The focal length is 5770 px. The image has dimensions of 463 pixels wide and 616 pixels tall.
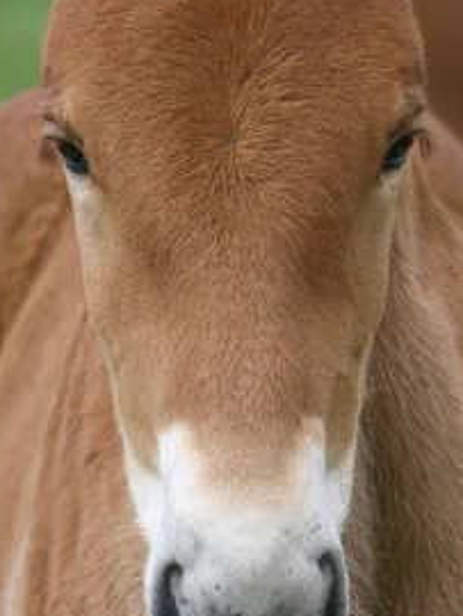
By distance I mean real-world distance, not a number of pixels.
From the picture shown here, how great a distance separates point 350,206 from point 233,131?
0.56 feet

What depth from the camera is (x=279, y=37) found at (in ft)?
21.1

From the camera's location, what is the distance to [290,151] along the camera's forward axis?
20.7 feet

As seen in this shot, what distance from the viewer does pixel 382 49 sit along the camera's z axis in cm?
653

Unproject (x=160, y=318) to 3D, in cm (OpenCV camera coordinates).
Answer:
(-8, 1, 640)

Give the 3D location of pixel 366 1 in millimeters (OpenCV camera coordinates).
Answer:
(154, -352, 6618)

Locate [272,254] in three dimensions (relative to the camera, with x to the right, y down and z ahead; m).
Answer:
(0.04, -0.06, 6.26)

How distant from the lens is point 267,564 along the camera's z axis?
5.90 m

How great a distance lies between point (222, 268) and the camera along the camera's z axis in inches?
246

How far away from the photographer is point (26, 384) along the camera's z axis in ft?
29.4

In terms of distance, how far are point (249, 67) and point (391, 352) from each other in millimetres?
856

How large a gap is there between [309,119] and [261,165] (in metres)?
0.09

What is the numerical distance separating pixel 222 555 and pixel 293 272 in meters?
0.49

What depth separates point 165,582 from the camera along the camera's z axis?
20.0ft

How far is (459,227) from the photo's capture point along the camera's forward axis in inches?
320

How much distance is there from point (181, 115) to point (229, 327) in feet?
0.91

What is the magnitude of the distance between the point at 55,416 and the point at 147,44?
1.79 m

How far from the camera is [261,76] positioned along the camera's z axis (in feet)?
20.9
